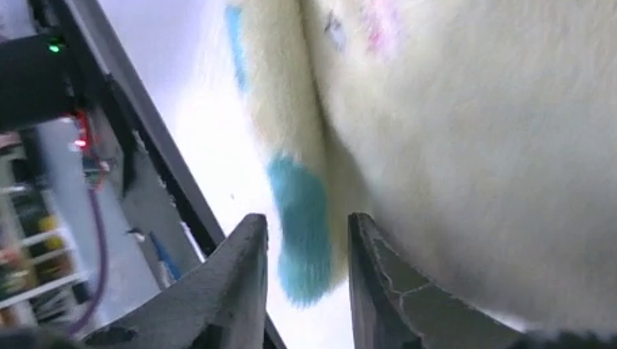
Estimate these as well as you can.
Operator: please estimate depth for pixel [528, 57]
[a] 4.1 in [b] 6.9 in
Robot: a
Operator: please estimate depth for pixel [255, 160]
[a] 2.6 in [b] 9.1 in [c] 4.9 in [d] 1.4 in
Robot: b
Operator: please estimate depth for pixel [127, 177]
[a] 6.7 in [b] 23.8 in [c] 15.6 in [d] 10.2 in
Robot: c
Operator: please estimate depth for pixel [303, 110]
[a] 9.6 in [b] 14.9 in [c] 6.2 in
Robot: c
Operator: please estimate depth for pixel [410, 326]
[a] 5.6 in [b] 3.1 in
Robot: b
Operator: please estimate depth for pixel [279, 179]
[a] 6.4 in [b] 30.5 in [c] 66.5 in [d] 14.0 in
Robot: a
